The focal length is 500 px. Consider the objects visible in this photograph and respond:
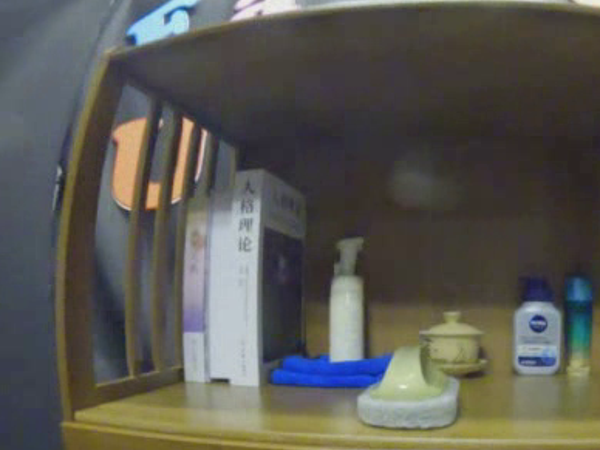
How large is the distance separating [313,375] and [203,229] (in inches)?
9.85

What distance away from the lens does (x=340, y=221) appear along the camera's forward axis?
76.1 cm

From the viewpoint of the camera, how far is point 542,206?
2.214 feet

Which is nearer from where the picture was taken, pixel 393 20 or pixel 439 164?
pixel 393 20

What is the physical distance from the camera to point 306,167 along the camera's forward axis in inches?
30.74

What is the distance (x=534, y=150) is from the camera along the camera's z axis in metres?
0.69

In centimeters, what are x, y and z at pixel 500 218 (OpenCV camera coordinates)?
(28.7, -1.7, 69.0)

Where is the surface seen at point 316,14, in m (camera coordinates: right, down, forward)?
(-0.003, -0.214, 0.402)

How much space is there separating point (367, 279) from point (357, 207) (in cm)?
12.6

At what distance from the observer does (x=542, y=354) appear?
57.5 cm

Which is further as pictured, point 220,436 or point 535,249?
point 535,249

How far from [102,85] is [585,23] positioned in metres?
0.44

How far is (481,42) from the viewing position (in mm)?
416

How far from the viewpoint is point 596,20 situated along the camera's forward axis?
0.33 metres

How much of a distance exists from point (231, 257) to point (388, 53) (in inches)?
12.66

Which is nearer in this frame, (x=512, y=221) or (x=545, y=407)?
(x=545, y=407)

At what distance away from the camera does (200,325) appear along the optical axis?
60.1 centimetres

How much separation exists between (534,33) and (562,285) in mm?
442

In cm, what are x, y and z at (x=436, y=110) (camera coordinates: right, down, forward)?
(15.5, -16.8, 58.9)

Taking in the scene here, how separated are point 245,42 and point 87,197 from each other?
0.21 meters

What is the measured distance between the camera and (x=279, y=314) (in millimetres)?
648
